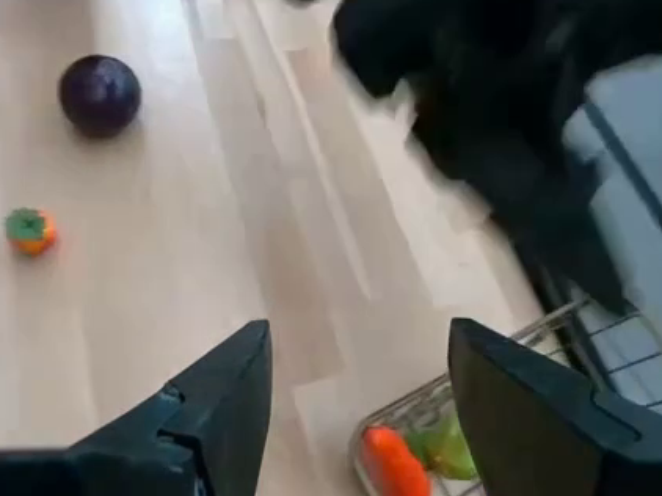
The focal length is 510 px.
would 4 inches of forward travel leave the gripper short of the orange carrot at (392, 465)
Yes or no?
yes

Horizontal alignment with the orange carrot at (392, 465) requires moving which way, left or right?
right

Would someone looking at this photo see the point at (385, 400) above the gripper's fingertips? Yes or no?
no

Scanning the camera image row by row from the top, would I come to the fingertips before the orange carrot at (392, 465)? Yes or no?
yes

